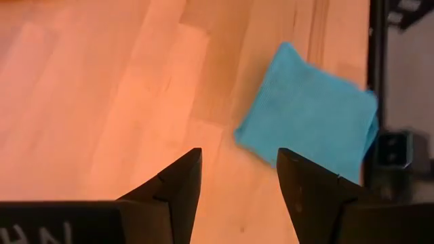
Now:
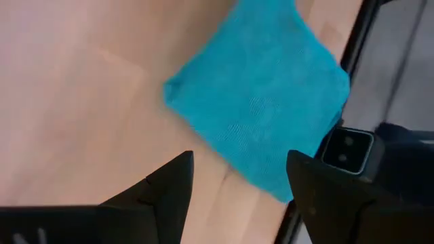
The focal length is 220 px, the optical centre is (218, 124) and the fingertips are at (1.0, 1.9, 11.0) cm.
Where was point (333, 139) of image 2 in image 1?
[380, 144]
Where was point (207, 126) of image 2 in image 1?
[267, 152]
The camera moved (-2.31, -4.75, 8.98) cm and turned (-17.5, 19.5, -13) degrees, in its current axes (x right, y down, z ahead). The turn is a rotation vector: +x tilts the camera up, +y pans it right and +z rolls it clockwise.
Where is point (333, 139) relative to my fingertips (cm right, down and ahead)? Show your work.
Match in image 1: (380, 144)
Lens distortion: small
Without the rotation = (380, 144) rotated by (17.5, -19.5, 13) degrees = (285, 101)
Shift in x = 285 - 333 = -48 px
Pixels from centre = 285 - 218 = 67 px
Depth = (focal length * move right - pixels from centre * move ahead) / shift = (220 * (-2.31) - 67 * 8.98) / (-48) = (-508.2 - 601.66) / (-48) = -1109.86 / (-48) = 23.1 cm
Right of the camera = (x - centre x) * depth / focal length = (333 - 218) * 23.1 / 220 = 12.1 cm
Down from the camera = (y - centre y) * depth / focal length = (139 - 124) * 23.1 / 220 = 1.6 cm
From the fingertips = (right, down, depth) - fingertips = (12.1, 1.6, 23.1) - (1.0, 1.9, 11.0) = (11.1, -0.3, 12.1) cm
Would the fingertips close on that exact spot? no
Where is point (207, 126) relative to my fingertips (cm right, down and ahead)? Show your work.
Match in image 1: (267, 152)
Lens distortion: small
Without the rotation = (267, 152) rotated by (17.5, -19.5, 13) degrees = (192, 86)
Shift in y = 86 - 126 = -40 px
Pixels from centre = 86 - 124 = -38 px
Depth = (focal length * move down - pixels from centre * move ahead) / shift = (220 * (-4.75) - (-38) * 8.98) / (-40) = (-1045 - (-341.24)) / (-40) = -703.76 / (-40) = 17.6 cm
Right of the camera = (x - centre x) * depth / focal length = (207 - 218) * 17.6 / 220 = -0.9 cm
Down from the camera = (y - centre y) * depth / focal length = (126 - 124) * 17.6 / 220 = 0.2 cm
From the fingertips = (right, down, depth) - fingertips = (-0.9, 0.2, 17.6) - (1.0, 1.9, 11.0) = (-1.9, -1.7, 6.6) cm
Would the fingertips close on that exact spot? no
